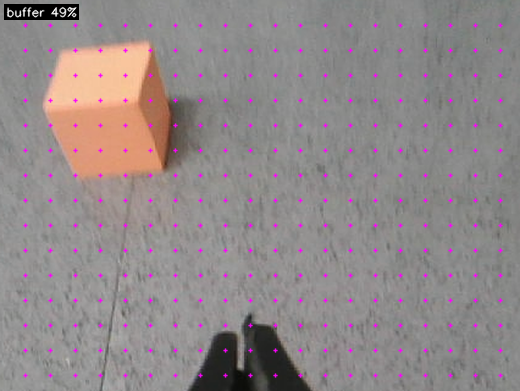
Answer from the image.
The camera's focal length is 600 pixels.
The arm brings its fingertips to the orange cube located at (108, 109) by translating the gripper 80 millimetres to the left, 1 millimetre up and 259 millimetres forward.
